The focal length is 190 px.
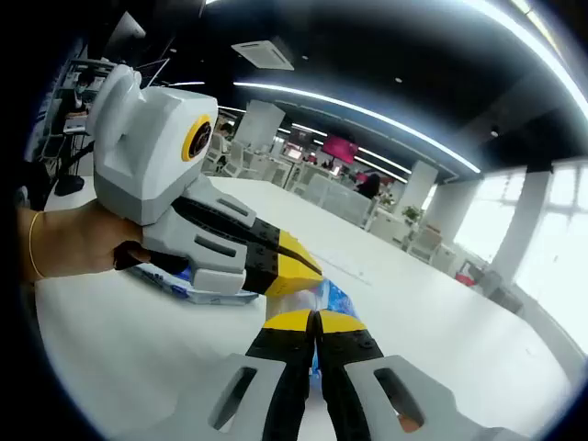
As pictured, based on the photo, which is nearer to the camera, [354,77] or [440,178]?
[354,77]

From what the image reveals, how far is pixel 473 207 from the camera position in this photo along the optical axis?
318.0 cm

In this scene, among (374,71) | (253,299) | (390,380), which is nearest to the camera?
(390,380)

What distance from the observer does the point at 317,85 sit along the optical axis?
336.1 centimetres

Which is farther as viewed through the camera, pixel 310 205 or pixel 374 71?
pixel 374 71

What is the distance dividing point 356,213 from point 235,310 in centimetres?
118.5

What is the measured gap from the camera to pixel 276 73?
3277 millimetres

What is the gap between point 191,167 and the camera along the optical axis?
0.100 m

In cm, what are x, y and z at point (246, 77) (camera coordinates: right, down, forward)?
(-163.0, -364.3, 359.4)

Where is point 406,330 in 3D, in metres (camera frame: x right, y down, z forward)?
(0.191, 0.215, 0.322)

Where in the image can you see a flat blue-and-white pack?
(188, 287)

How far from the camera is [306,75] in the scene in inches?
122.05

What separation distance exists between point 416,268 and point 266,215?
693 mm

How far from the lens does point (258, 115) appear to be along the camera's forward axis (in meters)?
4.521

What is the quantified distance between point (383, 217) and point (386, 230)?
0.798 feet

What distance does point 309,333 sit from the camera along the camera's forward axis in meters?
0.085

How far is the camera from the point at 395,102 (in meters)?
2.822

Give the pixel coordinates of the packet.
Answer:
[333, 299]

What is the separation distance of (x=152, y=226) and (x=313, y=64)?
3.868 metres
